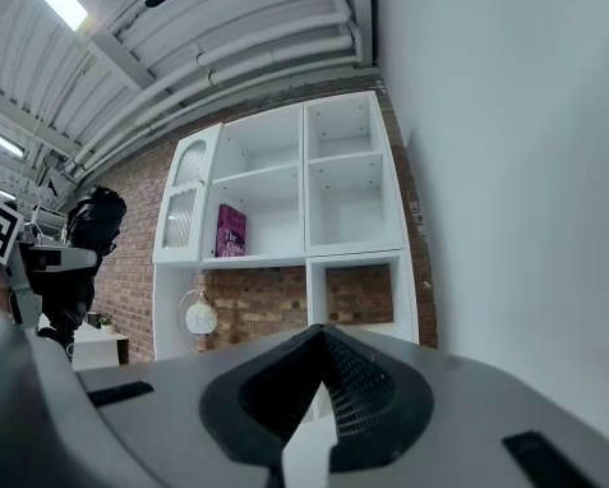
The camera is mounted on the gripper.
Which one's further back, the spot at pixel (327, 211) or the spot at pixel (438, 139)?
the spot at pixel (327, 211)
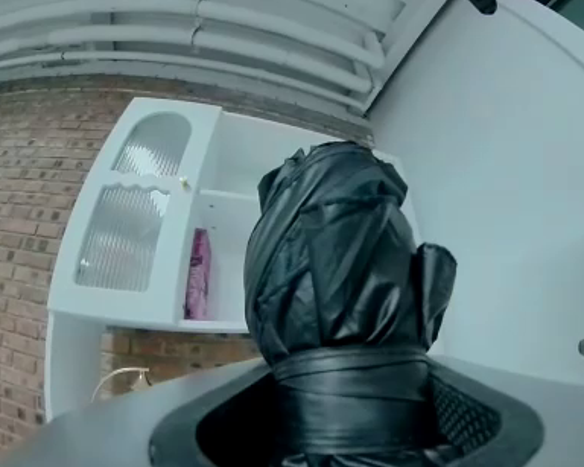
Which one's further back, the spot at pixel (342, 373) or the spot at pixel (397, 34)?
the spot at pixel (397, 34)
